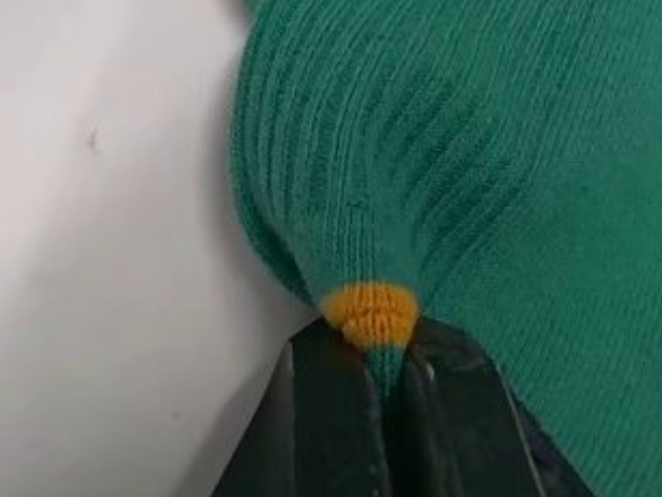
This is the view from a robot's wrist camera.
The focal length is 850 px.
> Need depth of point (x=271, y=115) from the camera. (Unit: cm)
About 9.9cm.
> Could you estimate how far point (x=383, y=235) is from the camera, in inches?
About 3.7in.
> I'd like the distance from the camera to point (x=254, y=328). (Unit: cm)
About 11.0cm.
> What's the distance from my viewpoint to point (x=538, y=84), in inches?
About 4.5in.
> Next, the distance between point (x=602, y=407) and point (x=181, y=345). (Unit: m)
About 0.052m.
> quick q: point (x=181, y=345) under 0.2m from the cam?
Yep.
